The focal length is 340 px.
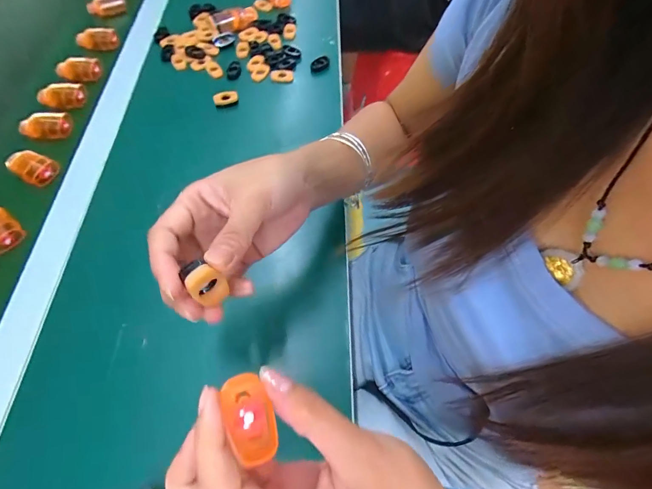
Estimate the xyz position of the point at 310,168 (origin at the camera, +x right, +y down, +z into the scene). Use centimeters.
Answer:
(-1.2, -5.8, 25.6)

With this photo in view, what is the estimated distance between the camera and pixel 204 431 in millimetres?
134

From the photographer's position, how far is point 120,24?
0.611 metres

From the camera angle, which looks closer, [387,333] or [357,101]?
[387,333]

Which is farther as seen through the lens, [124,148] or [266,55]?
[266,55]

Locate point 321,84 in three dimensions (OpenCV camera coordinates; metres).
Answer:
(-0.007, -0.250, 0.527)

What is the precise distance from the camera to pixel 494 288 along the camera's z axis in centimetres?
21.0

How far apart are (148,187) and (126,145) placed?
0.060 meters

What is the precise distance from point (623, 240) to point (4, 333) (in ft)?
1.661

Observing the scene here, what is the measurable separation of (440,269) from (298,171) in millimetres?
119

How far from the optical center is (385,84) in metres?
1.069

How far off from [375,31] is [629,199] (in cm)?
94.5

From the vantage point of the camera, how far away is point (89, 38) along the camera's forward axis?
0.492m

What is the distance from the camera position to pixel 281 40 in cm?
52.9

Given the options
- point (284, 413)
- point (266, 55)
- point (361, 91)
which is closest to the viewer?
point (284, 413)

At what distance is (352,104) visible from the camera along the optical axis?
1.048m

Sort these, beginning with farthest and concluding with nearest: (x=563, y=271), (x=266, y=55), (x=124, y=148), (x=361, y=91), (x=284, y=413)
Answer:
(x=361, y=91) > (x=266, y=55) > (x=124, y=148) > (x=563, y=271) > (x=284, y=413)

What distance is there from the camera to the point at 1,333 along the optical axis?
33.1cm

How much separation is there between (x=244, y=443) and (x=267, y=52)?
21.12 inches

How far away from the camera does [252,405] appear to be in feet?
0.466

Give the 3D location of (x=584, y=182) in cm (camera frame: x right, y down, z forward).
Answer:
(12.3, -3.0, 17.0)

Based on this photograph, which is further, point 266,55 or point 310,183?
point 266,55
